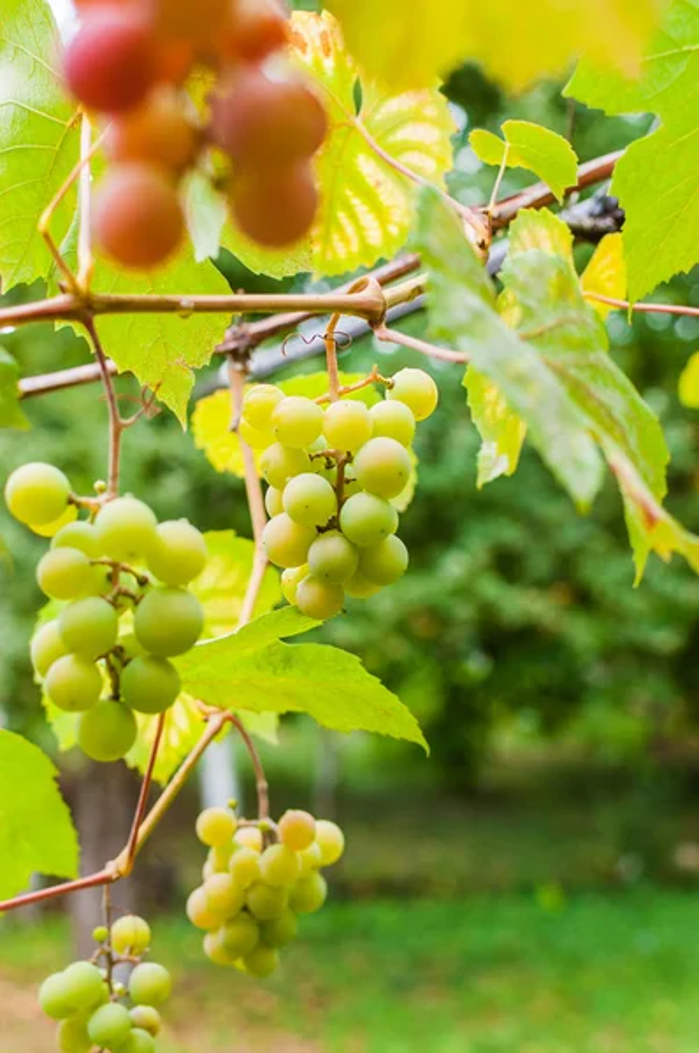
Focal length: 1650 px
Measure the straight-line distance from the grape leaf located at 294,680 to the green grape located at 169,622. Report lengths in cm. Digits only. 13.5
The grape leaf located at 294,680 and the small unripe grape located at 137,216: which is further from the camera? grape leaf
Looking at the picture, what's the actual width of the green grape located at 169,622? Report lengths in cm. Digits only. 1.8
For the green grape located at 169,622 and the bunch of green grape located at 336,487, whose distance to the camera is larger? bunch of green grape
